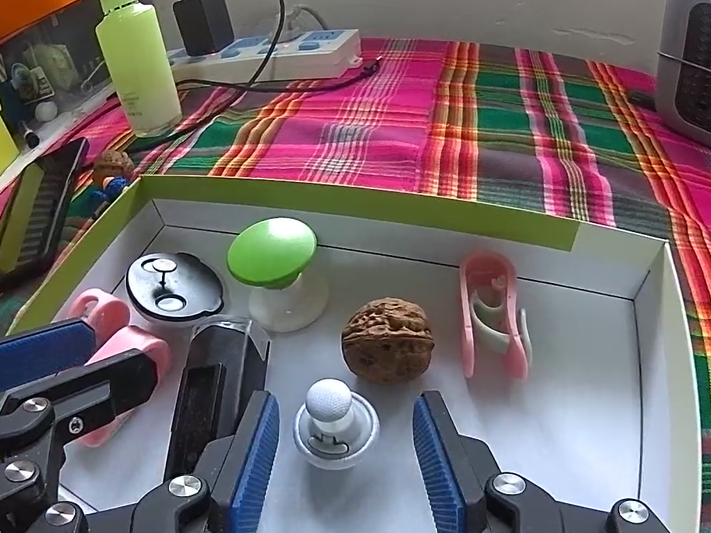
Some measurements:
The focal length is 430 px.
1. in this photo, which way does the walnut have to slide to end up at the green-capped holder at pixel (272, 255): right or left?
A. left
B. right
A. left
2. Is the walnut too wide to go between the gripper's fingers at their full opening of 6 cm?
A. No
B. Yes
A. No
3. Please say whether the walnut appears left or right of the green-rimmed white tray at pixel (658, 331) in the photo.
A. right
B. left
B. left
